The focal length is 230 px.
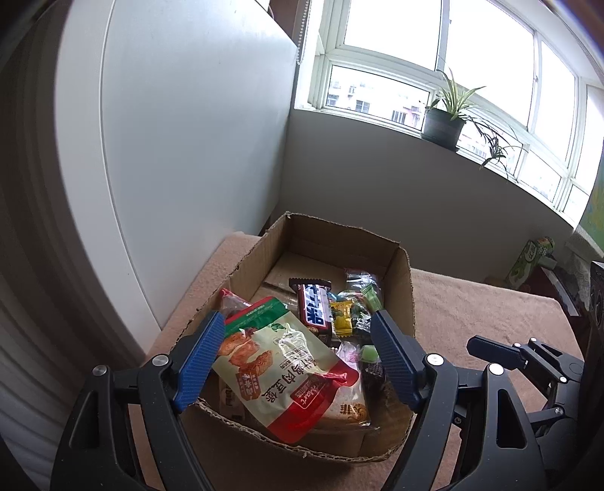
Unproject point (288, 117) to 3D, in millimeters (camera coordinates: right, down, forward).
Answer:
(-28, -396, 610)

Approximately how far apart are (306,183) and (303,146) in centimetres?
12.1

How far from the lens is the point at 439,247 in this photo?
761 millimetres

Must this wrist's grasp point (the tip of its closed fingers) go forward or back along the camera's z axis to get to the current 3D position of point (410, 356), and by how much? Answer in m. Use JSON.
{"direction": "back", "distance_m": 0.057}

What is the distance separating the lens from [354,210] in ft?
2.436

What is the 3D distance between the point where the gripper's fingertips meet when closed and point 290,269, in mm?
171

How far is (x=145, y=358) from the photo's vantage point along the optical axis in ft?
0.566

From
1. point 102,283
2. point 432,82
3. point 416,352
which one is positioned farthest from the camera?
point 432,82

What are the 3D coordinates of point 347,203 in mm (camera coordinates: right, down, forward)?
(160, -153, 734)

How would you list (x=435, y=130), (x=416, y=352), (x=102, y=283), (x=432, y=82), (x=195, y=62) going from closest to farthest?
(x=416, y=352), (x=102, y=283), (x=195, y=62), (x=435, y=130), (x=432, y=82)

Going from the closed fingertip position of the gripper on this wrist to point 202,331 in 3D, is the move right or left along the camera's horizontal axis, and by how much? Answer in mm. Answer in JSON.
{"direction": "left", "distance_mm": 42}

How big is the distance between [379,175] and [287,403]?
27.04 inches

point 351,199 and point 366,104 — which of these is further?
point 366,104

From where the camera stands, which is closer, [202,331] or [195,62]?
[202,331]

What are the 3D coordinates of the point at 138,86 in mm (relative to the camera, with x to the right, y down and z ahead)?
(-116, -119, 106)

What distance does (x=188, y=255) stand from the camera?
0.261 m

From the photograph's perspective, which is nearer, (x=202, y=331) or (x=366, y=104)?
(x=202, y=331)

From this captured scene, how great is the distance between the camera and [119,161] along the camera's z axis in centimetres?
11.9

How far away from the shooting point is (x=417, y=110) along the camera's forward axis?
110.4cm

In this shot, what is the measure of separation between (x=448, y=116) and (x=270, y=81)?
0.535 m

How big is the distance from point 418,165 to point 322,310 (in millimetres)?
646

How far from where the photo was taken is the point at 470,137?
108.5cm

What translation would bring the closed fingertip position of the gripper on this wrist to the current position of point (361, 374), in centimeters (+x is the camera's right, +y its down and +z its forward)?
(4.9, 6.1, 2.6)

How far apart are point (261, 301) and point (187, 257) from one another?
13.5cm

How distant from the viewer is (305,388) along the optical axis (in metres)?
0.126

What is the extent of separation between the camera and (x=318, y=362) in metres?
0.145

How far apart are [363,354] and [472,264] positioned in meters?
0.910
